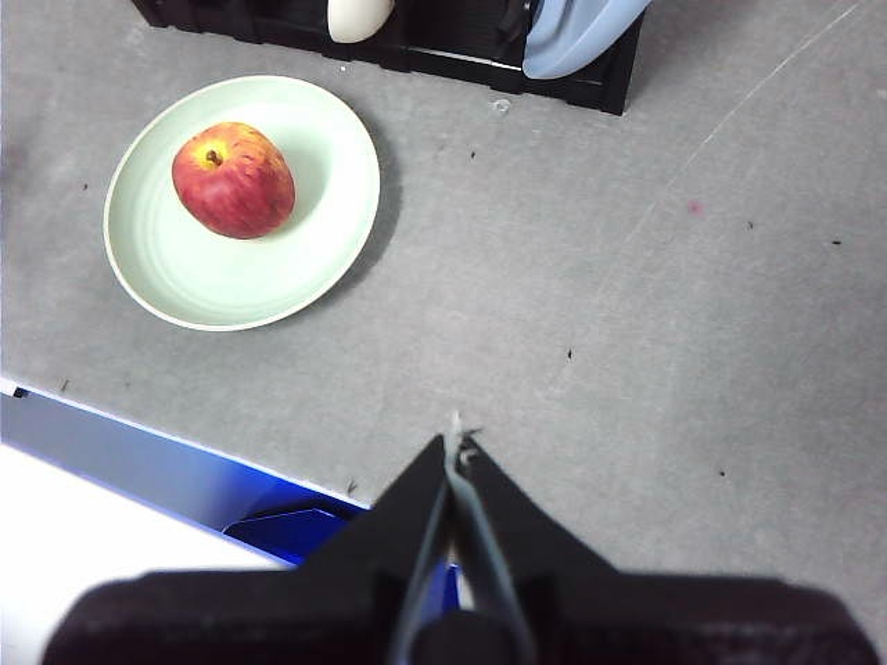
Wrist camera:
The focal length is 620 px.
(1) Is the plate small enough across to fit a 0.31m opening?
Solution: yes
(2) Taking depth into account, what's the distance between the plate seen at [204, 280] and the apple seen at [232, 179]? Tell me briefly.
Solution: 0.091m
